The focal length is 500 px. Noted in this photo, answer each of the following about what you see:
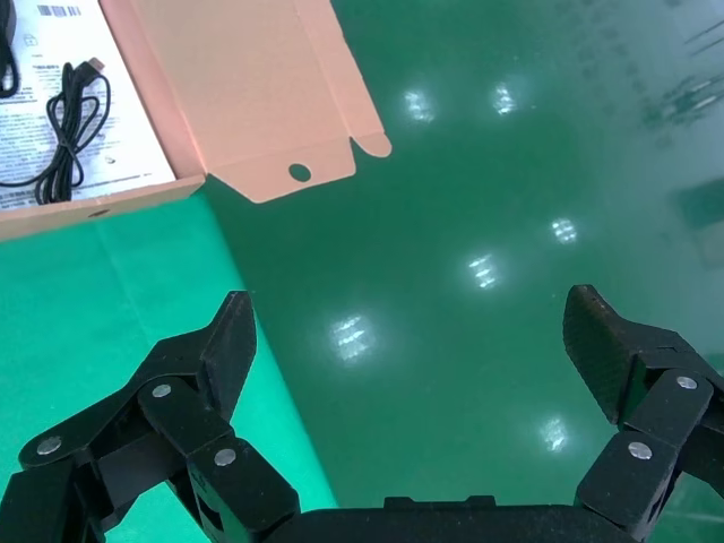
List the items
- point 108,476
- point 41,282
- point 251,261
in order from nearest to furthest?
point 108,476, point 41,282, point 251,261

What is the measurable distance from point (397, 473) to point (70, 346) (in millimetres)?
356

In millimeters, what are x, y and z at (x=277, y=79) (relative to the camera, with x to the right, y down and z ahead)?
(-86, -196, 508)

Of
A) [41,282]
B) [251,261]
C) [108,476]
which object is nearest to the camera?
[108,476]

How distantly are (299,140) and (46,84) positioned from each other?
22.1 centimetres

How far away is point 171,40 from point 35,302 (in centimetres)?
25.4

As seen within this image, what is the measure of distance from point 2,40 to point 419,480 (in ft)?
1.909

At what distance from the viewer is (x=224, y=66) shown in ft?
1.559

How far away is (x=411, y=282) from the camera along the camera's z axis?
2.096 feet

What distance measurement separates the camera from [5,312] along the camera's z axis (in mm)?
378

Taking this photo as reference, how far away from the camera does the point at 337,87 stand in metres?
0.553

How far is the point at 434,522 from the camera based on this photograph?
6.7cm

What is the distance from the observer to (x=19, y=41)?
16.67 inches

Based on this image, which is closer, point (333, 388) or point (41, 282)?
point (41, 282)

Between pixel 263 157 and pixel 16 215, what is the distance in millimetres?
205

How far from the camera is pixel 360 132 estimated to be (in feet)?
1.834

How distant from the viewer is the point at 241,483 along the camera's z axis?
7.8 centimetres

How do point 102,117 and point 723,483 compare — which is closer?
point 723,483

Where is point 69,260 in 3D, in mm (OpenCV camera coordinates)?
(-241, -9, 413)

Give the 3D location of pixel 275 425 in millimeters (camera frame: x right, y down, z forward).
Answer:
(-83, 150, 478)

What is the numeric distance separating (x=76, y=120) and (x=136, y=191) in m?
0.093

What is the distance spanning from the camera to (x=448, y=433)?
24.11 inches

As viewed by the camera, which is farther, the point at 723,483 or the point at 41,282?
the point at 41,282
